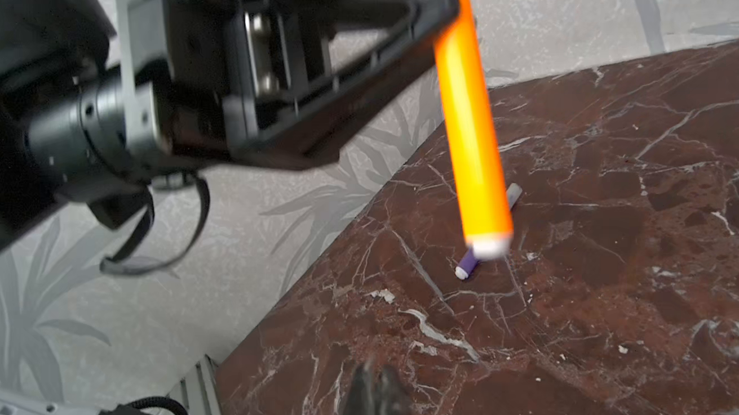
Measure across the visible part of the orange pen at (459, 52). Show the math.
Physical size: about 1.5 cm
Edges: (435, 56), (478, 49)
Size in the image = sqrt((478 - 435)^2 + (56 - 49)^2) = 44 px
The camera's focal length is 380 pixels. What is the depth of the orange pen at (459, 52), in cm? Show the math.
Distance = focal length * physical size / size in the image = 380 * 1.5 / 44 = 13.0 cm
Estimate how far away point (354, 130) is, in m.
0.150
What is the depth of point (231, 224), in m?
0.669
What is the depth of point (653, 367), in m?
0.259
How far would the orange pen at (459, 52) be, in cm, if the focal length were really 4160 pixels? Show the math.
Distance = focal length * physical size / size in the image = 4160 * 1.5 / 44 = 141.8 cm
